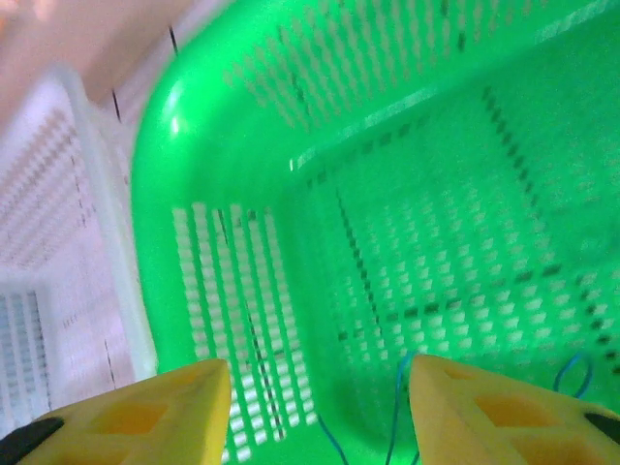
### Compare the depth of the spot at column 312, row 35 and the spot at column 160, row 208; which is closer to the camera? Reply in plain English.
The spot at column 312, row 35 sits closer.

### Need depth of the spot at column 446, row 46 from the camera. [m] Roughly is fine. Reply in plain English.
0.19 meters or so.

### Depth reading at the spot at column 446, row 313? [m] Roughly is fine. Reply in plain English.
Its depth is about 0.20 meters.

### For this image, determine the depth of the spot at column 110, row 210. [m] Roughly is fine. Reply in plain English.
I'd estimate 0.20 meters.

